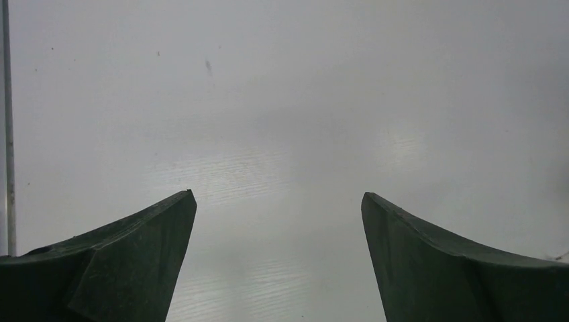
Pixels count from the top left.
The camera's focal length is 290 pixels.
1. From the camera, how far is the point at [439, 302]? [inches]
roughly 2.8 inches
2. What's the distance from my viewpoint to the point at [346, 43]? [inches]
roughly 18.9 inches
3. So how far away from us is the point at [206, 156] in this picture? [inches]
roughly 16.5 inches
